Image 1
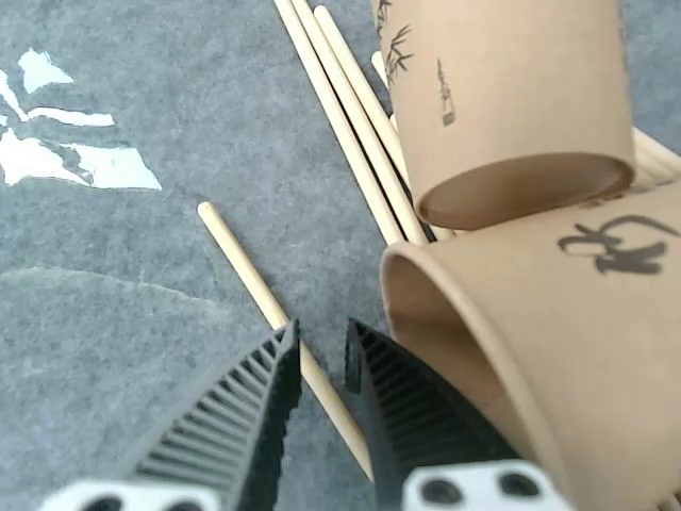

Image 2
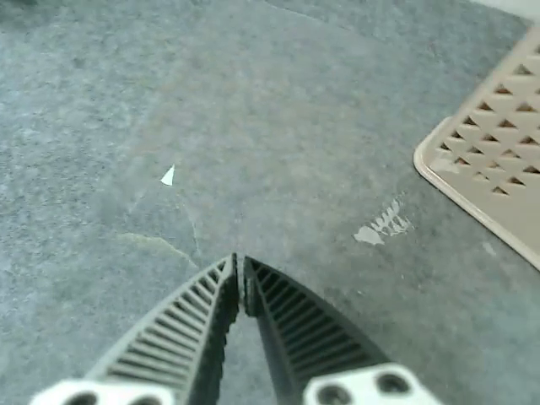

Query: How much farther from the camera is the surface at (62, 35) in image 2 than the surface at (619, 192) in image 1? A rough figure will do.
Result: 8 inches
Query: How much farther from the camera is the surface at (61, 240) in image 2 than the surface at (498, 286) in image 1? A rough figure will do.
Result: 7 inches
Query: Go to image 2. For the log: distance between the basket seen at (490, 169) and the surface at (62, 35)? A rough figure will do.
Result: about 14 inches
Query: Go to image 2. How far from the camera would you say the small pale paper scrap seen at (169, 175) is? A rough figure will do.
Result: about 11 inches
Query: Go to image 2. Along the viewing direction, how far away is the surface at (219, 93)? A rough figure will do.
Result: about 12 inches
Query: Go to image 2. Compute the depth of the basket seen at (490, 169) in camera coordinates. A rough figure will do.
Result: about 10 inches
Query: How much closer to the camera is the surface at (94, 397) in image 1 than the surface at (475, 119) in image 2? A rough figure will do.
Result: 4 inches
